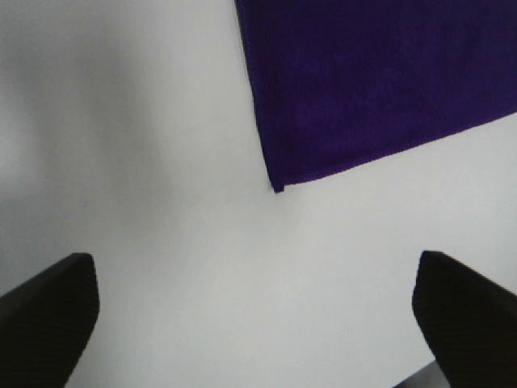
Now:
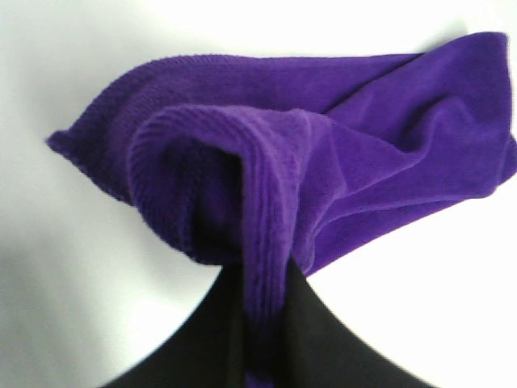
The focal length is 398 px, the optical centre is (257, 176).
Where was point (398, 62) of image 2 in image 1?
out of view
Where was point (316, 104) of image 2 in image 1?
out of view
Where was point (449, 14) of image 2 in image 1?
out of view
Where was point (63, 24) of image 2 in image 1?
out of view
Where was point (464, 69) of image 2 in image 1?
out of view
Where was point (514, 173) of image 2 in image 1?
out of view
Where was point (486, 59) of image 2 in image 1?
out of view
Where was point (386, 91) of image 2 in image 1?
out of view
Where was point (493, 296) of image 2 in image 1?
out of view
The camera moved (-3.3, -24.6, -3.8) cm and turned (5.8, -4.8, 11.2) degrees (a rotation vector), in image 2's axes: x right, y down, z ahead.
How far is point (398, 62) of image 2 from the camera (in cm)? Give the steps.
In image 1: out of view, so can't triangulate
Estimated depth ≈ 25.8 cm
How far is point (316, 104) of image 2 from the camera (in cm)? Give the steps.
In image 1: out of view, so can't triangulate
Estimated depth ≈ 23.3 cm
